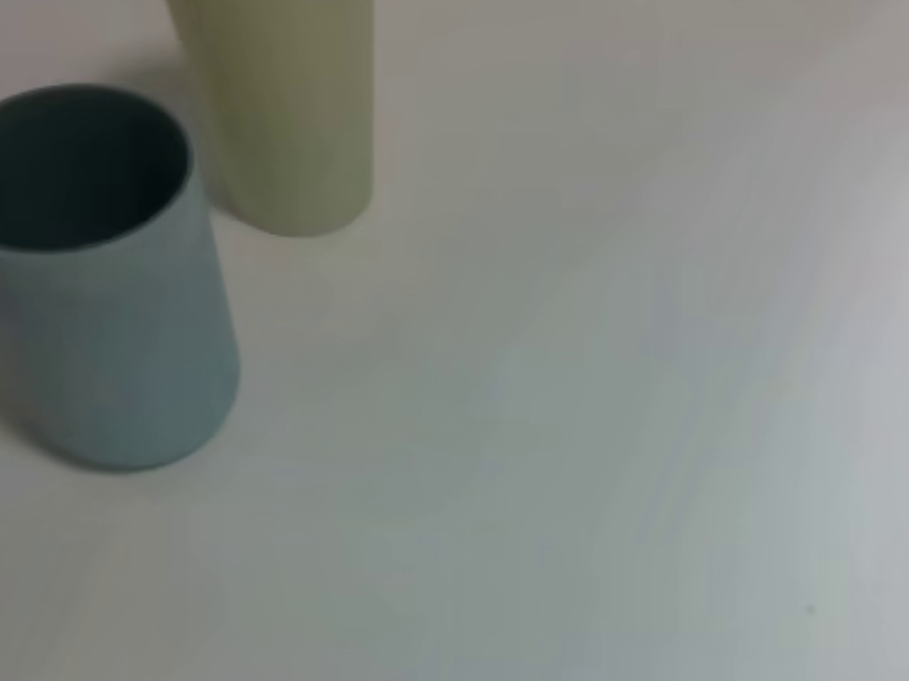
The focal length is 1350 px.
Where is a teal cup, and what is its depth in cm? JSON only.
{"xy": [89, 282], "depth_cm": 35.2}
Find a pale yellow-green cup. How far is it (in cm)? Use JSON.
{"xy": [274, 93], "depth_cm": 43.1}
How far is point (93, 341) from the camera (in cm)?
37.1
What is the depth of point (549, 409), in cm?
45.2
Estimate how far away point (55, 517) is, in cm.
42.0
